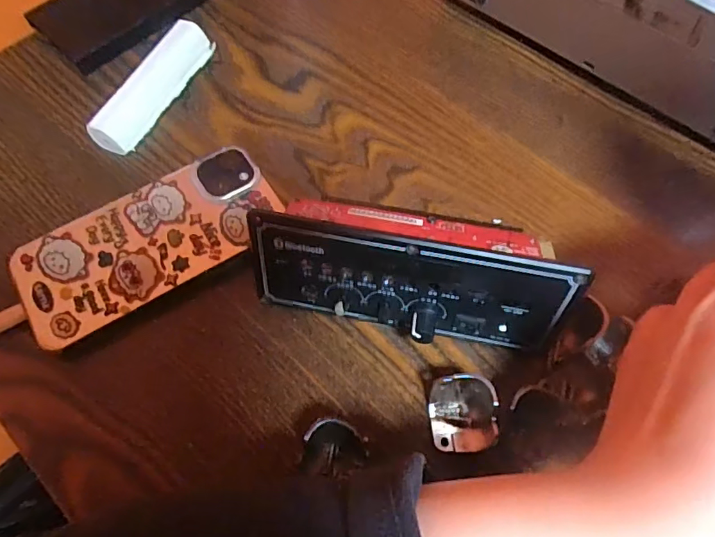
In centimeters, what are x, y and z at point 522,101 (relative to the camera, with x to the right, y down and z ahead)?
(11.0, -11.1, 33.5)

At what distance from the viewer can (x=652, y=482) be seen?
0.145 meters

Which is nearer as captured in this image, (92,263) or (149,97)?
(92,263)

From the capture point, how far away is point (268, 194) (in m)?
0.289

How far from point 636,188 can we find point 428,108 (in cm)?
13.8

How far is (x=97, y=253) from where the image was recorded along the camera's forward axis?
10.43 inches

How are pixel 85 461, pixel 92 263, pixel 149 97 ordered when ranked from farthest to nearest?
pixel 149 97 > pixel 92 263 > pixel 85 461

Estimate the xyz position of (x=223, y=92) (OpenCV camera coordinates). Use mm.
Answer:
(-89, -117, 332)

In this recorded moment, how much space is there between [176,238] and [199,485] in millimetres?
127

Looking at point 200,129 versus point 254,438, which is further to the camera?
point 200,129

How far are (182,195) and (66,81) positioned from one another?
13.0cm

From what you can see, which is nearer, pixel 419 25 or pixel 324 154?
pixel 324 154

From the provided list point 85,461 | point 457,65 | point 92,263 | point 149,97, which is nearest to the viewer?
point 85,461

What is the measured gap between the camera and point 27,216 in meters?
0.282

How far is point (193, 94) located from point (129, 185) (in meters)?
0.079

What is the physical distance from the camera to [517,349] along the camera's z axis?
25.5 centimetres

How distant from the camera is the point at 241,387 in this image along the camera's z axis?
0.251 meters

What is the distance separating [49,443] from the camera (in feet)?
0.770

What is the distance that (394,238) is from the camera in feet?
0.720

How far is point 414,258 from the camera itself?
0.224 meters

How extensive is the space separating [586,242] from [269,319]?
0.185 meters

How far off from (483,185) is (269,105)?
0.149 metres

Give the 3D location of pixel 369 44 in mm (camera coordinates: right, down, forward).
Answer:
(9, -160, 359)
